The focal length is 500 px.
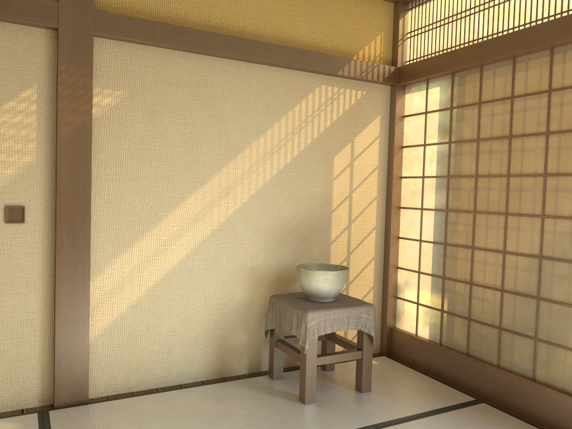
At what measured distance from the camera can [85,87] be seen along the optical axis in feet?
9.58

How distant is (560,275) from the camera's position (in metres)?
2.89

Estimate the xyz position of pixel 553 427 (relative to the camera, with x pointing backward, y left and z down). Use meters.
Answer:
(-2.87, -1.55, 1.23)

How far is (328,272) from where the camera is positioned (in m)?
3.21

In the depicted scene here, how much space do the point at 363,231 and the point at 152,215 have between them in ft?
5.62

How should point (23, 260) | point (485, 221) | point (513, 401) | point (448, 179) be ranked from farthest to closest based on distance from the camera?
point (448, 179), point (485, 221), point (513, 401), point (23, 260)

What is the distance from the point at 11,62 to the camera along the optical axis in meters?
2.80

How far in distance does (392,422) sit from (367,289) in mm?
1345

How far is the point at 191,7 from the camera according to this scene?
3.27m

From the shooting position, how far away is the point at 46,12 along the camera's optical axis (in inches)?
110

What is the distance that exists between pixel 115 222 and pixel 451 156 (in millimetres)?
2389

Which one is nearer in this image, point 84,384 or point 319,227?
point 84,384

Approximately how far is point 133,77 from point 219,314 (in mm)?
1677

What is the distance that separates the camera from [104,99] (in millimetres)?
3043

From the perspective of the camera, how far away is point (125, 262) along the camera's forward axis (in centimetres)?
316

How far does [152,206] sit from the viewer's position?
3.22m

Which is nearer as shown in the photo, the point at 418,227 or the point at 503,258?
the point at 503,258

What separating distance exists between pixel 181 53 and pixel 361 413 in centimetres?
254

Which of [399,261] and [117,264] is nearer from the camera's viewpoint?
[117,264]

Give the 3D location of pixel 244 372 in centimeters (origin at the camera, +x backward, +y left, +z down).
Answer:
(-360, 30, 115)

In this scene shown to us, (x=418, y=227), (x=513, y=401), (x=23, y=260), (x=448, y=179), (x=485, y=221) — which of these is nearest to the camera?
(x=23, y=260)

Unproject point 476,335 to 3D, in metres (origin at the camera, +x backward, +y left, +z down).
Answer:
(-3.42, -1.31, 0.84)

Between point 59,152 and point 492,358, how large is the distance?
3.03 metres
